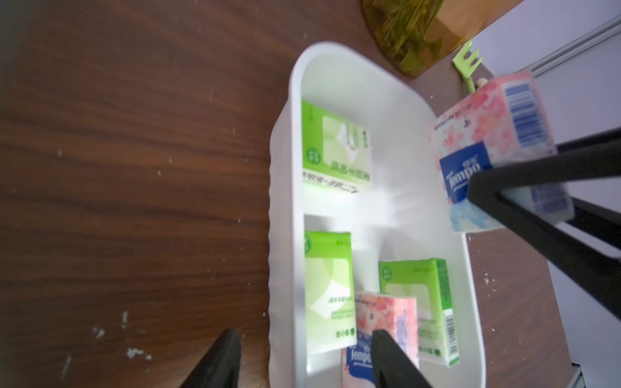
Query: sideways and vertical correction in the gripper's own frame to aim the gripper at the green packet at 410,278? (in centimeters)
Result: Shift 8.4cm right and 4.2cm down.
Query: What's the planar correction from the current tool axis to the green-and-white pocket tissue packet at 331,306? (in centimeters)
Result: It's 1.3cm right and 3.0cm down.
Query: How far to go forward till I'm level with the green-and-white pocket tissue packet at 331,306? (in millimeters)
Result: 39mm more.
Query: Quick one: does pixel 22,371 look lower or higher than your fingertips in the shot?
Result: Pixel 22,371 is lower in the shot.
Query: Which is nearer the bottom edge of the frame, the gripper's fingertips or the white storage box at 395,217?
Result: The gripper's fingertips are closer to the bottom edge than the white storage box at 395,217.
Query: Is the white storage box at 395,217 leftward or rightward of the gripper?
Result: Easy: right.
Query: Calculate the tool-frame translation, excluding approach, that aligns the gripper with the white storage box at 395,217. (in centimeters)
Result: Shift 9.0cm right and 2.2cm down.
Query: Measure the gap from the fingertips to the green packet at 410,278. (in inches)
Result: It measures 4.8in.
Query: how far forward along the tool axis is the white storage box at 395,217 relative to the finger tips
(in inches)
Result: That'd be 5.5in.
